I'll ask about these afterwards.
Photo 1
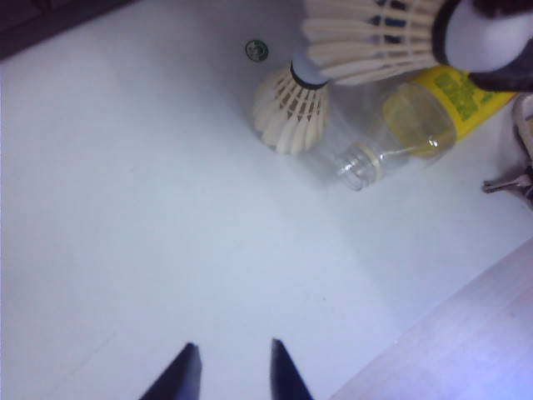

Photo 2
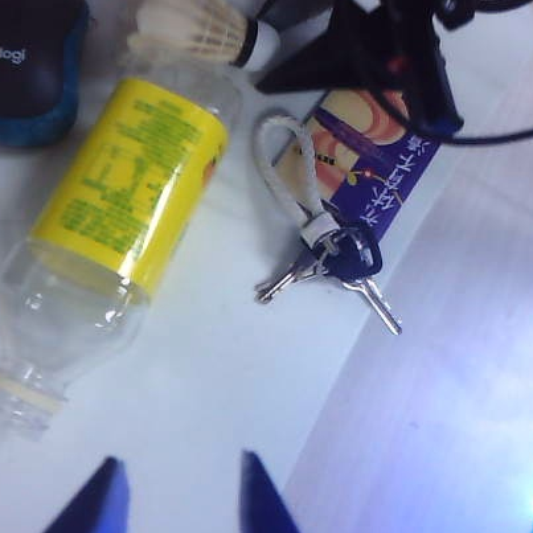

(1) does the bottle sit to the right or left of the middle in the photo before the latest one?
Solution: right
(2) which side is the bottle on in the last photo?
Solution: left
